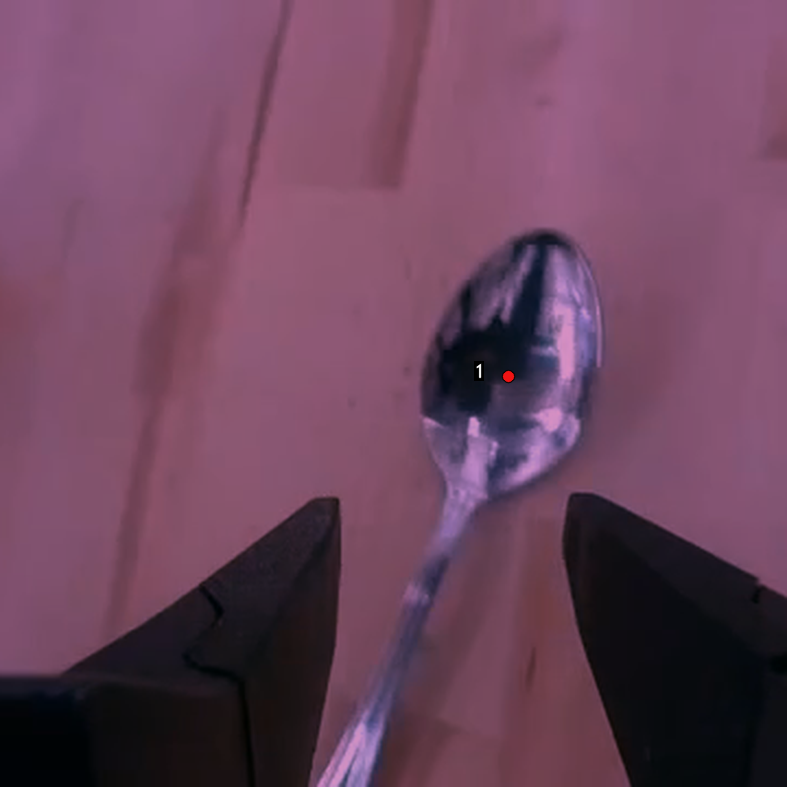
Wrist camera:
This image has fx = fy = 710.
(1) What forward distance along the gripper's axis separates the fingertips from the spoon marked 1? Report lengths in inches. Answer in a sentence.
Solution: The fingertips would draw level with the spoon marked 1 after a forward move of 1.8 inches.
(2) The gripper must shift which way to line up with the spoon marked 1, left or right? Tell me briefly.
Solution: Measured against the claw, the spoon marked 1 lies right.
